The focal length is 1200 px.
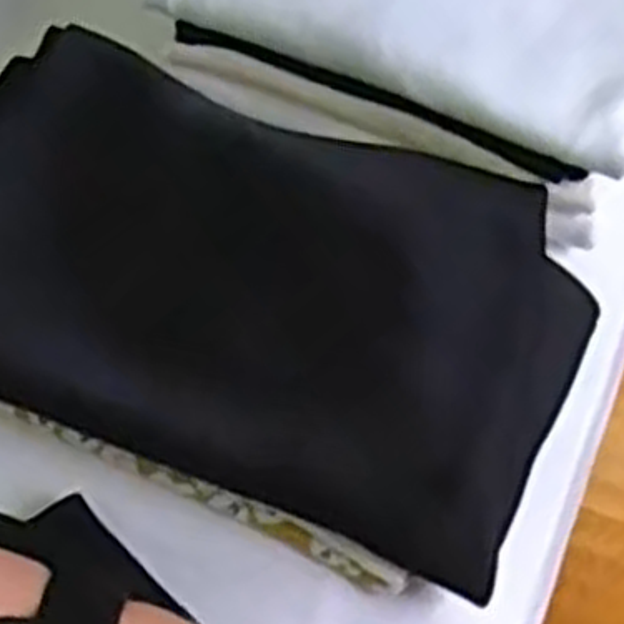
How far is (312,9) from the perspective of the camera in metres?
0.579

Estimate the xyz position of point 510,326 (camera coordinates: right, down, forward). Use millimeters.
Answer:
(91, 7, 554)

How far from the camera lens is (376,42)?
0.578 meters

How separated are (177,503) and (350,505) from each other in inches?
3.05

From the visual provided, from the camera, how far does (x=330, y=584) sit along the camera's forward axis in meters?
0.528

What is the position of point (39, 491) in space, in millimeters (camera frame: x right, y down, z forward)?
(-123, 81, 544)

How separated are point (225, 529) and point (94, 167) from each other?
196 mm

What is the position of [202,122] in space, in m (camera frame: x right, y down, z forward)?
(-0.056, -0.097, 0.607)

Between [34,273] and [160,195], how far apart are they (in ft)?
0.238

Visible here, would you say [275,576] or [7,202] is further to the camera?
[7,202]

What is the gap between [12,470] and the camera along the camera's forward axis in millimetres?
549

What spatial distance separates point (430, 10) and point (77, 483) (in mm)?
285

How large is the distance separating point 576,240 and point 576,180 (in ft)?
0.115

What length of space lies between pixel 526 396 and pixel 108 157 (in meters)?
0.238

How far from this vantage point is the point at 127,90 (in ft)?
2.023

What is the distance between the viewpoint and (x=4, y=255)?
22.97 inches

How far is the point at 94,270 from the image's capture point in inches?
22.83

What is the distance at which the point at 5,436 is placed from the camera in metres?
0.553

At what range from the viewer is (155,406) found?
0.556 metres
